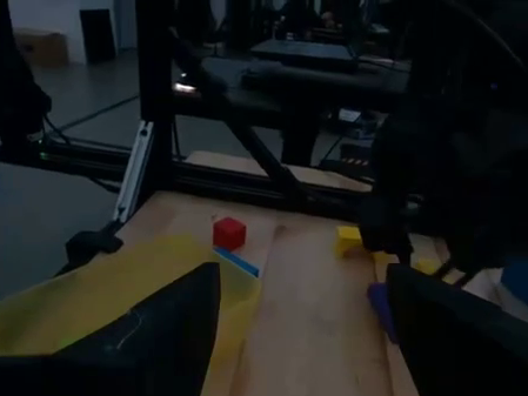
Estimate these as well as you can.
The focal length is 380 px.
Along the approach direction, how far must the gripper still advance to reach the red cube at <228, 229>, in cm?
34 centimeters
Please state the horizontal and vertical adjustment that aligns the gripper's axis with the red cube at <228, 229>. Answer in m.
Left 0.06 meters, then down 0.13 meters
